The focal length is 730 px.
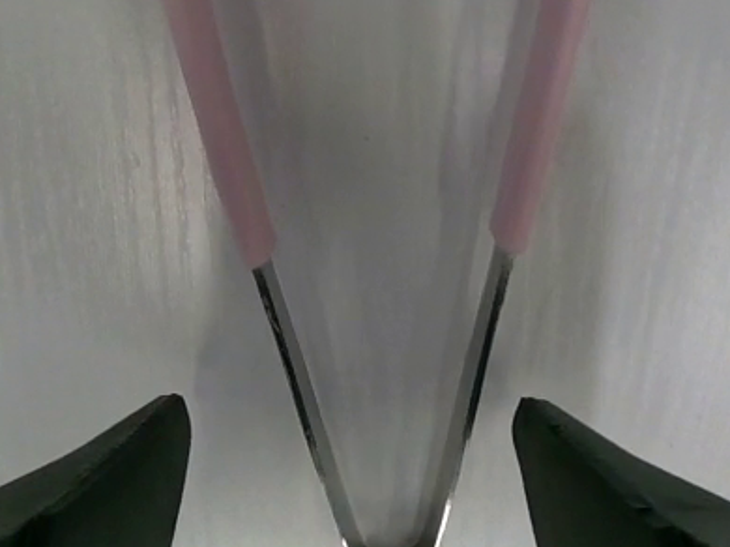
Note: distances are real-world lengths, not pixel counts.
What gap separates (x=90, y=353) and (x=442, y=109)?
0.090m

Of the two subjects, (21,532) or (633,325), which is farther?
(633,325)

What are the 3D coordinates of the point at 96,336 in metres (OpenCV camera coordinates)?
(-0.058, 0.014, 0.156)

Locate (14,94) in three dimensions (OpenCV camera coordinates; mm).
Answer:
(-67, -34, 141)

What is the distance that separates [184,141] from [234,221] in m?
0.018

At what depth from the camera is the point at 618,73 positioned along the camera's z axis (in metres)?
0.136

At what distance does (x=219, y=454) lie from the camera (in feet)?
0.537

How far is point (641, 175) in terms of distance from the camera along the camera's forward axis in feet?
0.465

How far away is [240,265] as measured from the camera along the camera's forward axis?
0.150m

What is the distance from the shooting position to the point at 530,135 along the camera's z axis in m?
0.140

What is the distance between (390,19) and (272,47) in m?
0.022

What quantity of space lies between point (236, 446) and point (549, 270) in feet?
0.258

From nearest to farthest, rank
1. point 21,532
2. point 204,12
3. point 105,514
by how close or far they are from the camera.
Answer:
1. point 21,532
2. point 105,514
3. point 204,12

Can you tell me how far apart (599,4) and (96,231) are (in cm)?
10.5

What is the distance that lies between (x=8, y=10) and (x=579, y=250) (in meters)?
0.117

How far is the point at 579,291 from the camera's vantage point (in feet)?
0.489

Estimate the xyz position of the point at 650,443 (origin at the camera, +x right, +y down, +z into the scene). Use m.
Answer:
(0.063, 0.038, 0.159)

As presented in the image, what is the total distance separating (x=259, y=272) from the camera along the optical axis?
0.150m

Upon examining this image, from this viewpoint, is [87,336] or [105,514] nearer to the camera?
[105,514]

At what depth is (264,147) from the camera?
142mm

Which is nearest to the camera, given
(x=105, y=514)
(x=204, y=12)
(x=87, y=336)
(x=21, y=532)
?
(x=21, y=532)

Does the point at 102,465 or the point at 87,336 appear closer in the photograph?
the point at 102,465

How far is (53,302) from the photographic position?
0.503ft
